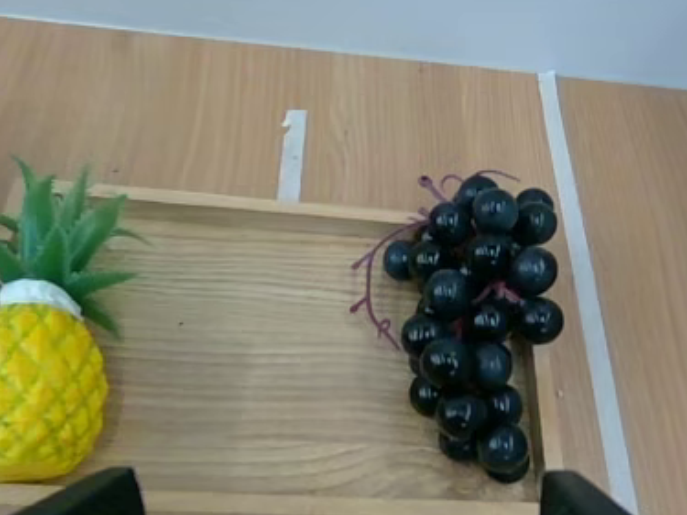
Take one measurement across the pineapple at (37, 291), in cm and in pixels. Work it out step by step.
Real size ≈ 11.6 cm
Edge pixels: (10, 481), (52, 189)
Size in the image = sqrt((52 - 10)^2 + (481 - 189)^2) = 295 px
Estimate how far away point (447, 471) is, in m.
0.314
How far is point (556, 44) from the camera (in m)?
0.466
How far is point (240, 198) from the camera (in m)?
0.358
